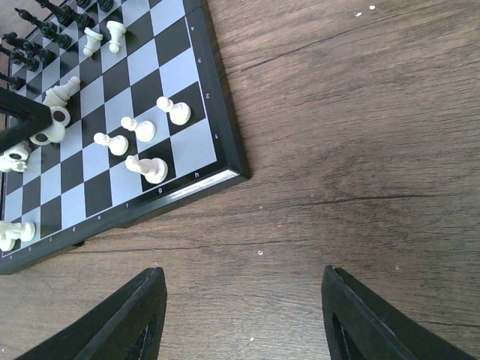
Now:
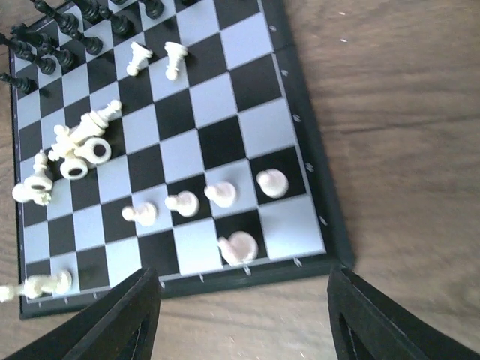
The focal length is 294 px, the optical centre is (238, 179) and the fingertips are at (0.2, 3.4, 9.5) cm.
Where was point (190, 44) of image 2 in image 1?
[130, 24]
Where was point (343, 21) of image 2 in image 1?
out of view
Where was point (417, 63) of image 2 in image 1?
[296, 3]
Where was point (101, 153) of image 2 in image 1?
[61, 119]
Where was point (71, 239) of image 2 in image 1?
[38, 196]
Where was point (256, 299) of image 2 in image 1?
[175, 224]
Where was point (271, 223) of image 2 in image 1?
[179, 148]
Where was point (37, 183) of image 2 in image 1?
[14, 152]
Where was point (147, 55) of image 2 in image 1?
[98, 38]
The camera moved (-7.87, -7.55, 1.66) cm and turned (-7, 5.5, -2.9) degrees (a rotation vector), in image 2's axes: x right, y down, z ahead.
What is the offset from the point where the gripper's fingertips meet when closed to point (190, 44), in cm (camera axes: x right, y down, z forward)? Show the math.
Same point in image 1: (130, 24)
Lens distortion: small
With the camera's turn undone = (130, 24) rotated by (7, -5.5, 2.9) degrees = (96, -40)
Shift in x = 96 − 190 = -94 px
Pixels from centre = 96 − 238 = -142 px
Depth = (focal length × move right − pixels from centre × move ahead) ÷ shift = (294 × (-7.87) − (-142) × 1.66) ÷ (-94) = (-2313.78 − (-235.72)) ÷ (-94) = -2078.06 ÷ (-94) = 22.1 cm
Right of the camera ≈ -3.6 cm
Down from the camera ≈ -10.3 cm
Offset = (right, down, depth) − fingertips = (-3.6, -10.3, 22.1) − (0.2, 3.4, 9.5) = (-3.8, -13.7, 12.6) cm
Between the fingers? no
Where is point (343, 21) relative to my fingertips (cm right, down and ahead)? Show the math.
Same point in image 1: out of view, so can't triangulate
Depth by eye ≈ 19.2 cm
Right of the camera ≈ 7.0 cm
Down from the camera ≈ -10.5 cm
Offset = (right, down, depth) − fingertips = (7.0, -10.5, 19.2) − (0.2, 3.4, 9.5) = (6.8, -13.9, 9.7) cm
Between the fingers? no
